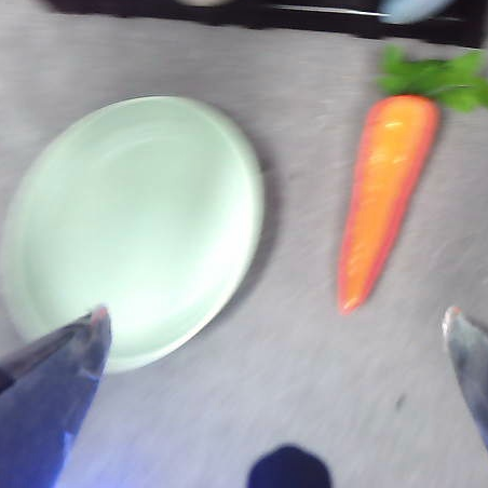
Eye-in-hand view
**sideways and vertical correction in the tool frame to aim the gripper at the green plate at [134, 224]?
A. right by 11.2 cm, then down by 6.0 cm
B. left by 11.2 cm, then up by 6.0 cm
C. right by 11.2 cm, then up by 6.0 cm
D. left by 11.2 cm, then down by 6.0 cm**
D. left by 11.2 cm, then down by 6.0 cm

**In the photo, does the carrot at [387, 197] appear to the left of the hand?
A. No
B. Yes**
A. No

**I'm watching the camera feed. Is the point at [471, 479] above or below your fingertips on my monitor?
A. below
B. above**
A. below

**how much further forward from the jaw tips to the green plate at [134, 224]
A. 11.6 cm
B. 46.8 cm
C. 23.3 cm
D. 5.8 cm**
C. 23.3 cm

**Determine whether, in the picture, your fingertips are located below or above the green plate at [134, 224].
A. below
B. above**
A. below

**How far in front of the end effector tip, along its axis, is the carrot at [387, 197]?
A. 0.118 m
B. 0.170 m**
B. 0.170 m

